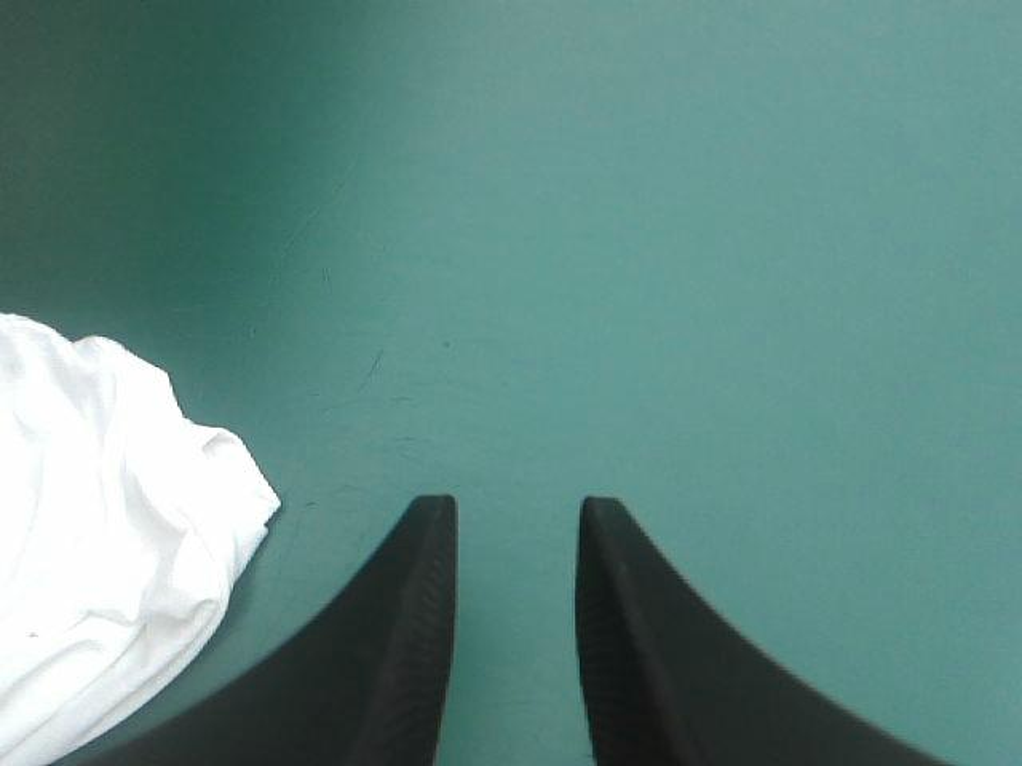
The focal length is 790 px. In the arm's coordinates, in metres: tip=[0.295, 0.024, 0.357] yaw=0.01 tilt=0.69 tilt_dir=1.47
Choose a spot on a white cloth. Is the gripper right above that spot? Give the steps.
White cloth: pixel (136, 509)
Going straight down, the gripper lands at: (450, 589)
Error right in the image: about -0.151 m
Error up in the image: about 0.034 m
Image right, in the arm's axes = (cos(yaw), sin(yaw)) = (cos(0.01), sin(0.01)) = (1.000, 0.010)
Image up, in the arm's axes = (-sin(yaw), cos(yaw)) = (-0.010, 1.000)
Move = error right * image right + error up * image up = -0.151 * (1.000, 0.010) + 0.034 * (-0.010, 1.000) = (-0.151, 0.032) m
Target = tip + move = (0.295, 0.024) + (-0.151, 0.032) = (0.144, 0.056) m
Distance to move = sqrt((-0.151)^2 + 0.032^2) = 0.154 m
Lined up (within 0.02 m)? 0.154 >= 0.02, so no
